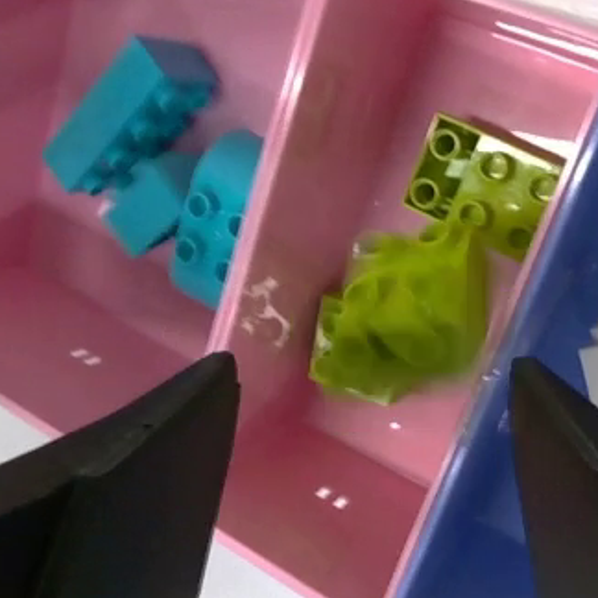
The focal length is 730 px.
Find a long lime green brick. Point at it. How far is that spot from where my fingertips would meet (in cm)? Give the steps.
Where the fingertips would meet: pixel (369, 372), depth ≈ 14.9 cm
Long lime green brick: pixel (408, 320), depth ≈ 16.8 cm
Ahead = object depth − fingertip depth = 16.8 − 14.9 = 1.9 cm
Right of the fingertips ≈ 0.8 cm
Down from the fingertips ≈ -1.0 cm
Straight-line distance = √(ahead² + right² + down²) = √(1.9² + 0.8² + (-1.0)²) = 2.3 cm
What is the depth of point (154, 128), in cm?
25.6
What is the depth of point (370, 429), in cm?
27.0
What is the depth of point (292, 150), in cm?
19.2
